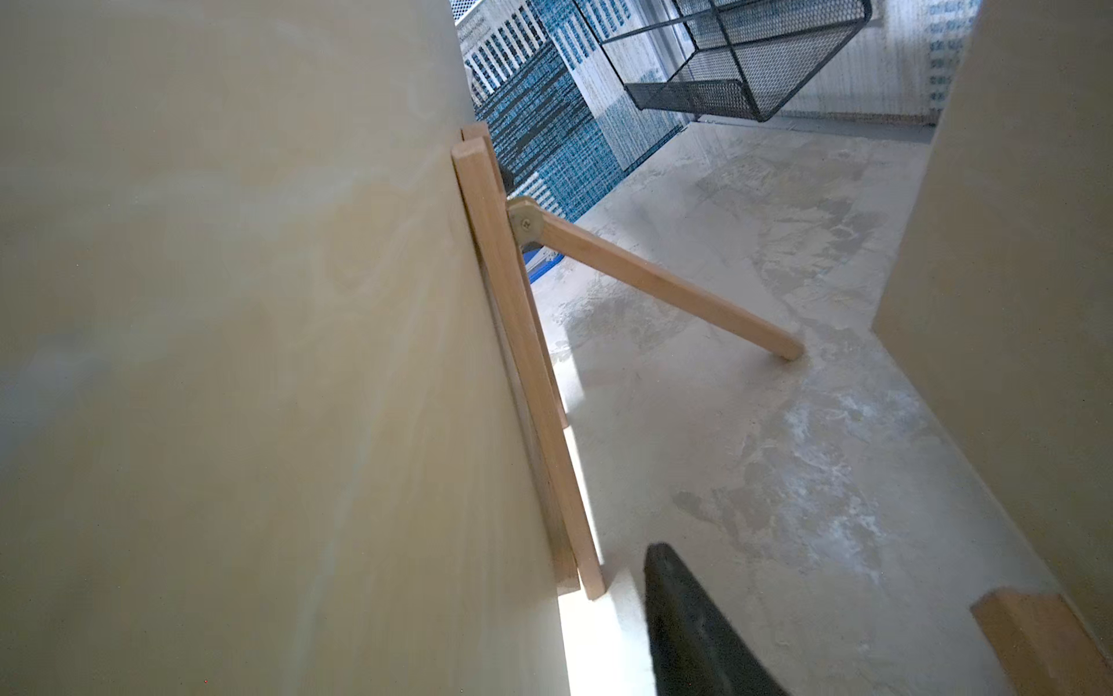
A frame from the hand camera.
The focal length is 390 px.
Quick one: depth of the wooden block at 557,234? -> The wooden block at 557,234 sits about 0.220 m away.
